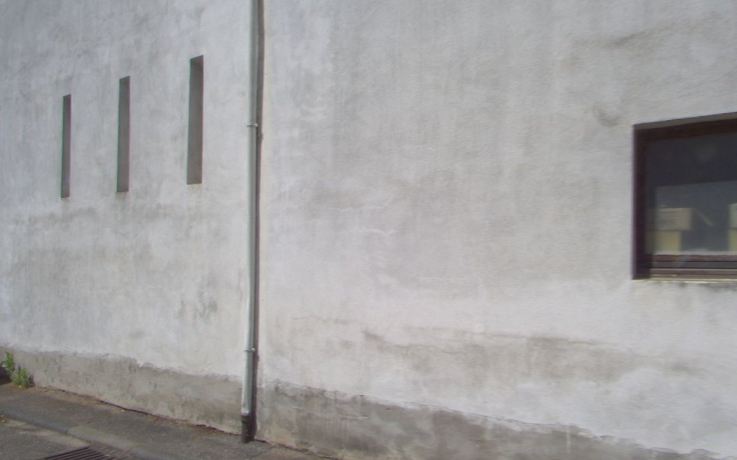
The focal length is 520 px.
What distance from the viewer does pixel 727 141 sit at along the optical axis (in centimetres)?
295

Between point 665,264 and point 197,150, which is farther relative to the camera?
point 197,150

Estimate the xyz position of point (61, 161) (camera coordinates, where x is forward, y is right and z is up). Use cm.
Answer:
(684, -385, 81)

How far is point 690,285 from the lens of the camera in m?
2.83

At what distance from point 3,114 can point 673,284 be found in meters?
8.70

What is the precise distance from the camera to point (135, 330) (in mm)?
5749

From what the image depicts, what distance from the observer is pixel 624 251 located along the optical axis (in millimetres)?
3028

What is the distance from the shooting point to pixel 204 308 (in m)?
5.15

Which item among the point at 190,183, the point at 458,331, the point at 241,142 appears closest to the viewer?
the point at 458,331

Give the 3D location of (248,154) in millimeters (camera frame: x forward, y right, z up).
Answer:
(4879, -1091, 658)

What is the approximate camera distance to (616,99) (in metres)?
3.14

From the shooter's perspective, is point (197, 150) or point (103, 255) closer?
point (197, 150)

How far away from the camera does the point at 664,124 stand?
9.89 ft

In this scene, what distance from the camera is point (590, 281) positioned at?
3.13 metres

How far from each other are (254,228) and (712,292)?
3.54m

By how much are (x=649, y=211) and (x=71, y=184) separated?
662 centimetres

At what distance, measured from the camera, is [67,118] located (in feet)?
22.5

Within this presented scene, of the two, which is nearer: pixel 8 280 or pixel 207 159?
pixel 207 159

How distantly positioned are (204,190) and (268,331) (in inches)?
61.6

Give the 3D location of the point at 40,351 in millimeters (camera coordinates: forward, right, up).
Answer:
(6874, -4204, -1516)

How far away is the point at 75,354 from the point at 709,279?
21.7ft

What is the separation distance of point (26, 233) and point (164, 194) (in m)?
2.96

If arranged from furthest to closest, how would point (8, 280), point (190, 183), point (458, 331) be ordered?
point (8, 280) > point (190, 183) > point (458, 331)
